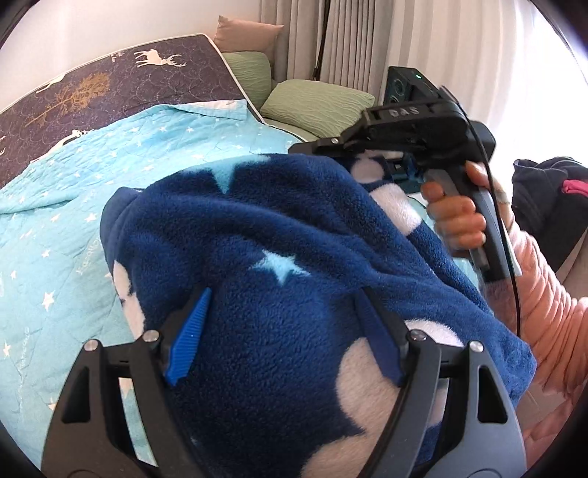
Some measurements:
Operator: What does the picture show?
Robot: A gripper's black jaws are at a dark blue fleece item with light patches over a bed, while a hand holds a black handheld device on the right.
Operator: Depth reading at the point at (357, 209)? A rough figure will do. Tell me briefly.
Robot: The point at (357, 209) is at a depth of 132 millimeters.
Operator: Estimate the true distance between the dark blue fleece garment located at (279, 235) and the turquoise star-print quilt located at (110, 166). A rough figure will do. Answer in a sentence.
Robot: The distance separating the dark blue fleece garment located at (279, 235) and the turquoise star-print quilt located at (110, 166) is roughly 646 millimeters.
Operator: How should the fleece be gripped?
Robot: Pinch a fold of the soft fabric firmly and lift it slowly so it doesn't snag.
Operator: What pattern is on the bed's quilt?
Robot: It has small pale stars scattered over it.
